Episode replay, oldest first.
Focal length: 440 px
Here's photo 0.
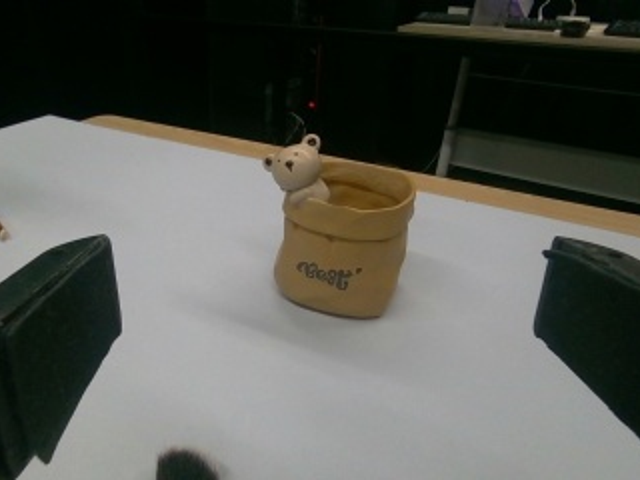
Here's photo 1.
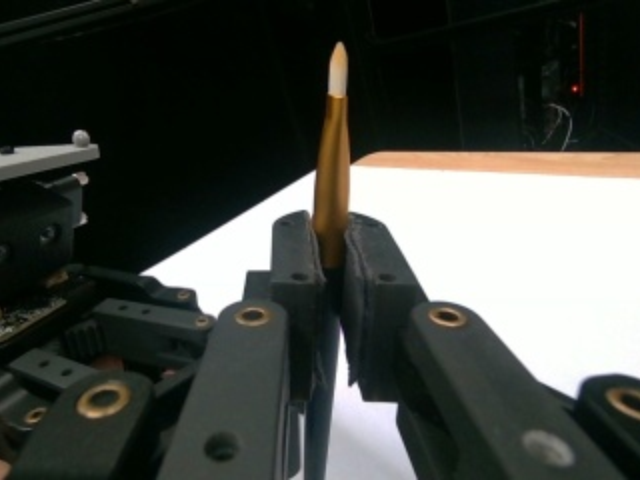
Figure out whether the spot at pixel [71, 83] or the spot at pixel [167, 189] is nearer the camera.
spot at pixel [71, 83]
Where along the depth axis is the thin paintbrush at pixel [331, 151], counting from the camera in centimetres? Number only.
9.9
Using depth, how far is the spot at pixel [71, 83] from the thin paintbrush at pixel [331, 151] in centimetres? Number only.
102.1
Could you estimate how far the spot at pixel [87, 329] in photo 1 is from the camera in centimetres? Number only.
15.5
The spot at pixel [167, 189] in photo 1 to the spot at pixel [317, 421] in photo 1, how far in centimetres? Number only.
109.6
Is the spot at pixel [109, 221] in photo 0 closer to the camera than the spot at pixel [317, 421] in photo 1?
No
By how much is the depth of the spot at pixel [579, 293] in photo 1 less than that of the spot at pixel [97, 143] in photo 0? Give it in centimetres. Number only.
25.8
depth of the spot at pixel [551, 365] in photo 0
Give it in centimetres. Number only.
24.7
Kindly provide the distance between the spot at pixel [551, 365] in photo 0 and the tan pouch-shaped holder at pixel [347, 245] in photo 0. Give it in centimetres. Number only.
13.1
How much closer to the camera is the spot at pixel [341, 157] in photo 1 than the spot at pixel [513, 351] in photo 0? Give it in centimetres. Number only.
15.7
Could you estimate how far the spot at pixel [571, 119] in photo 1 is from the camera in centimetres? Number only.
170.6
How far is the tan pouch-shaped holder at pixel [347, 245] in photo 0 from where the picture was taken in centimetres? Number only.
24.2
